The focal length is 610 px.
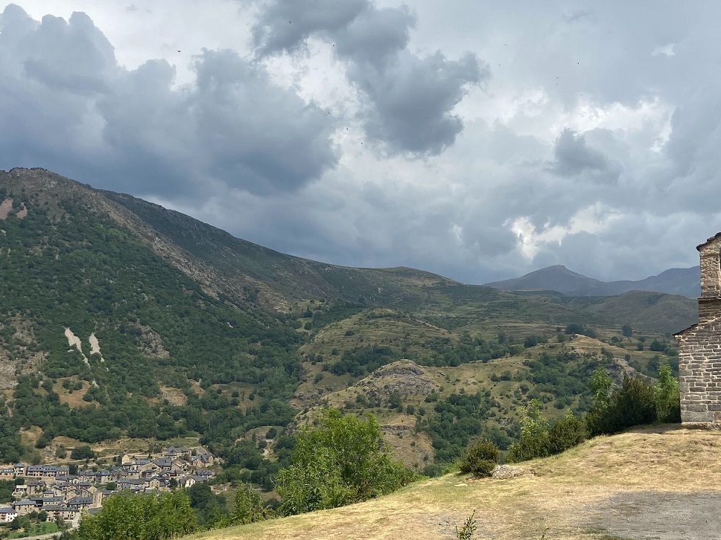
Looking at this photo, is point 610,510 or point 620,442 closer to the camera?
point 610,510

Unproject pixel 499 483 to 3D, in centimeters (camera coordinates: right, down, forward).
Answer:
(498, 773, 2145)

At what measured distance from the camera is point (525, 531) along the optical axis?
1473 centimetres

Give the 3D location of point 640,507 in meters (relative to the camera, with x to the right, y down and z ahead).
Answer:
(7.80, 6.69, 16.74)

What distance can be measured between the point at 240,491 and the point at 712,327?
24.3 meters

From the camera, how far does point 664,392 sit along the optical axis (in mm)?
32081

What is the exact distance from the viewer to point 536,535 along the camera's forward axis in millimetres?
14197

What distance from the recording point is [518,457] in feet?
88.0

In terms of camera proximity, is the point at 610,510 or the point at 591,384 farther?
the point at 591,384

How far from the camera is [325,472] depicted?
3264 cm

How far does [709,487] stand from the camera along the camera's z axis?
18835 mm

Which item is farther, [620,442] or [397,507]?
[620,442]

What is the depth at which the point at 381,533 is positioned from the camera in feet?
52.0

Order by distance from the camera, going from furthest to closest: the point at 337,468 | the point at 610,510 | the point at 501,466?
the point at 337,468 > the point at 501,466 > the point at 610,510

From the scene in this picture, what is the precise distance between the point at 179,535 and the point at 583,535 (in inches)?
530

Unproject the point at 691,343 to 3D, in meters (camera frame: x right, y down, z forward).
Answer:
(13.74, 3.14, 25.48)

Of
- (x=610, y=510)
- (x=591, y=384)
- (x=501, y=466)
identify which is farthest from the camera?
(x=591, y=384)

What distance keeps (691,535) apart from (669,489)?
5826 millimetres

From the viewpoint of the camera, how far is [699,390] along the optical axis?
82.8 feet

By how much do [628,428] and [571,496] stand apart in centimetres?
1148

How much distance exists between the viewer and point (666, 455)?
870 inches

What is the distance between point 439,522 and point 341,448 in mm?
18491

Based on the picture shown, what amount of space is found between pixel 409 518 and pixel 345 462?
17.3 meters
